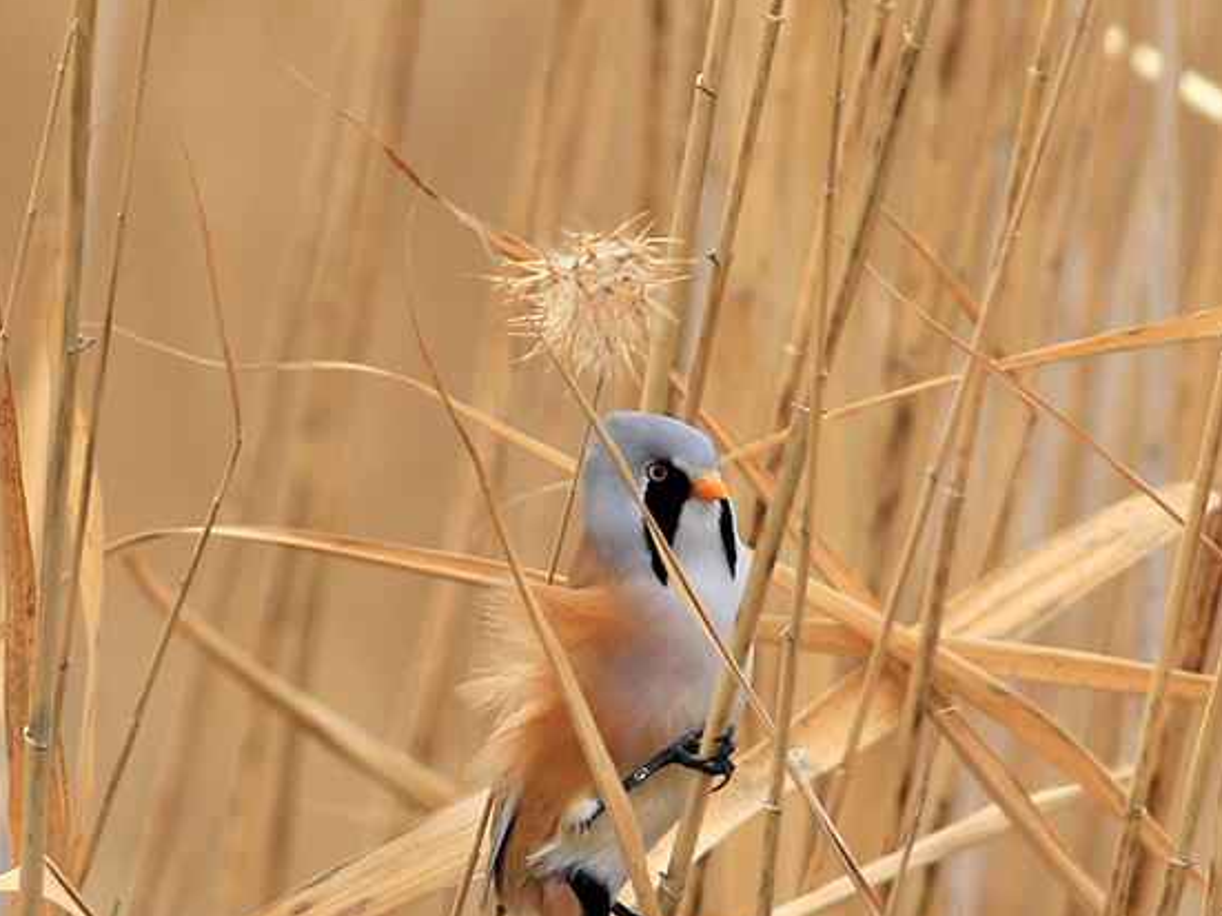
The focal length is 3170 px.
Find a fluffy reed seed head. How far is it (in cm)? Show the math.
Position in the image: (593, 300)
Edge pixels: (526, 333), (677, 260)
Size in the image = sqrt((677 - 526)^2 + (333 - 260)^2) = 168 px
Actual size ≈ 2.4 cm
Depth = focal length * actual size / size in the image = 3170 * 2.4 / 168 = 45.3 cm
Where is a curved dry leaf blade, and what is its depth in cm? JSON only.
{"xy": [732, 803], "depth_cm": 53.5}
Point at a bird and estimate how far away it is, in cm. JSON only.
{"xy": [637, 733], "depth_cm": 53.9}
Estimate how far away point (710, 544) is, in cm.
53.2
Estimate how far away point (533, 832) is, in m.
0.541
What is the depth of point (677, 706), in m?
0.538
